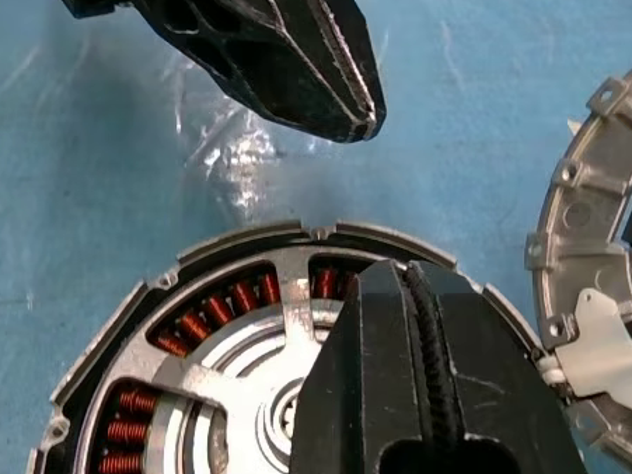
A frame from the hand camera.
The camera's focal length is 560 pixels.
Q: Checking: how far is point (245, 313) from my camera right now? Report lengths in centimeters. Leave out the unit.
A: 11.4
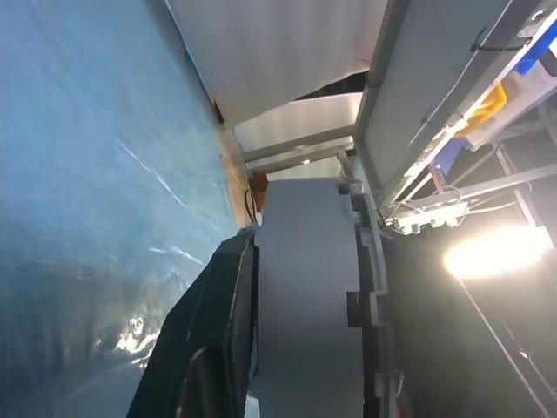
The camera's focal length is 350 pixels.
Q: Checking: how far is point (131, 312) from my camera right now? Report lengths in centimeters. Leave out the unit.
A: 18.5
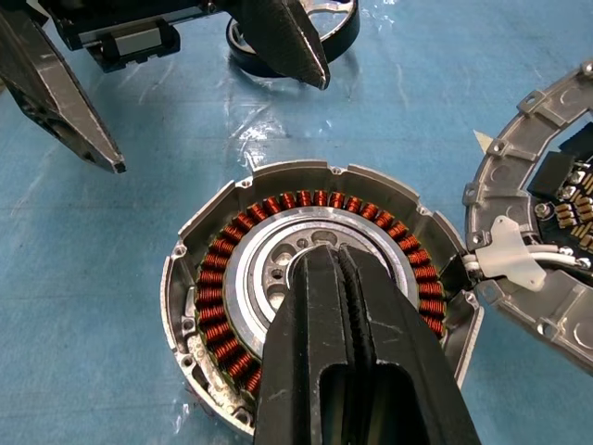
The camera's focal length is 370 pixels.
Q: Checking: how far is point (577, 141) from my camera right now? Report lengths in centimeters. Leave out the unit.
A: 10.3
